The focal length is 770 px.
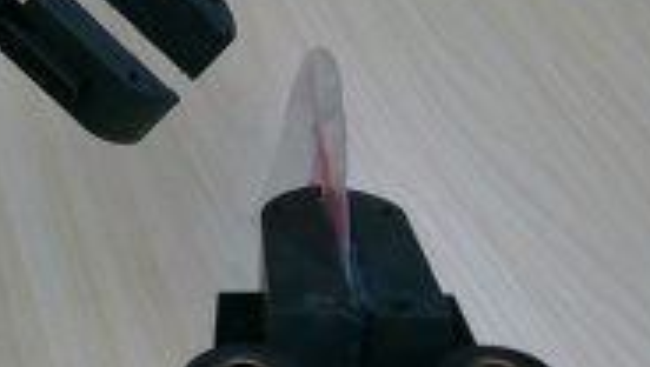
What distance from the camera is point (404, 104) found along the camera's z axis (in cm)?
42.4

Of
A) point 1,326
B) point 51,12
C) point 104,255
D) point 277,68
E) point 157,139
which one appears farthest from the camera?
point 277,68

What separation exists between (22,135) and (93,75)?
228 millimetres

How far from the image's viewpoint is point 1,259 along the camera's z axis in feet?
1.104

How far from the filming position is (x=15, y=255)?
338 mm

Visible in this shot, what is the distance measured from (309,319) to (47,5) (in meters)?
0.117

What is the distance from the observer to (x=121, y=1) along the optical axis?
0.205 metres

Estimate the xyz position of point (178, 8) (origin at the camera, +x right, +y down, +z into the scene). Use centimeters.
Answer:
(-3.9, -4.6, 20.0)

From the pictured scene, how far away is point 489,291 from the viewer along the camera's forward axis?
36.5 centimetres

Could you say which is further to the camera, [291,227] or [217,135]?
[217,135]

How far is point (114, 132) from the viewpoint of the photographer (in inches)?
7.08

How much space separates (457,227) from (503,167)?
0.048 meters

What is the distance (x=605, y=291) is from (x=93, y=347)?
0.782ft

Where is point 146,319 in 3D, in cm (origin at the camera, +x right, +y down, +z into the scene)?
(-7.9, 6.0, 33.0)

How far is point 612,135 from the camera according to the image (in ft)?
1.417

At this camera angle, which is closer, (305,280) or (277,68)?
(305,280)

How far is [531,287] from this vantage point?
36.9 centimetres

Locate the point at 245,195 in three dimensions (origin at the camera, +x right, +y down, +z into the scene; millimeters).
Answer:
(-40, 6, 376)

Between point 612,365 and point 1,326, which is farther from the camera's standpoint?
point 612,365

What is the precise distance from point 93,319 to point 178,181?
82 millimetres

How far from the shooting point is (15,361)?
311 mm

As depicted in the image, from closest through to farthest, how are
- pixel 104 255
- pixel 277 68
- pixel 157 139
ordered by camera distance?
pixel 104 255
pixel 157 139
pixel 277 68
